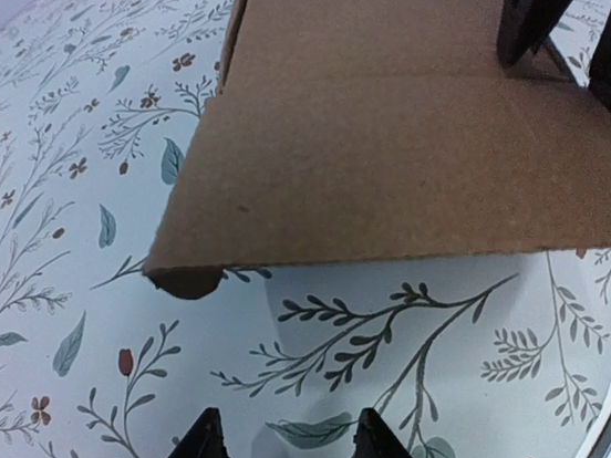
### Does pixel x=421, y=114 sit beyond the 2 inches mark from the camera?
yes

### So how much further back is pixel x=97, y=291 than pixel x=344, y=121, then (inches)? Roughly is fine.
3 inches more distance.

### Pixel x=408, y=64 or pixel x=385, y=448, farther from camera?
Pixel x=408, y=64 is further away.

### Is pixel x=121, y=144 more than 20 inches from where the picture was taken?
no

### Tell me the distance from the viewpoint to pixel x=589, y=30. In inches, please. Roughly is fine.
I'd say 7 inches.

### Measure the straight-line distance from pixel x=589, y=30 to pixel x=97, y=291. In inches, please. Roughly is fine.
It comes to 13 inches.

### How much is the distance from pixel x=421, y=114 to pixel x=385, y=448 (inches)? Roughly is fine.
They're about 3 inches apart.

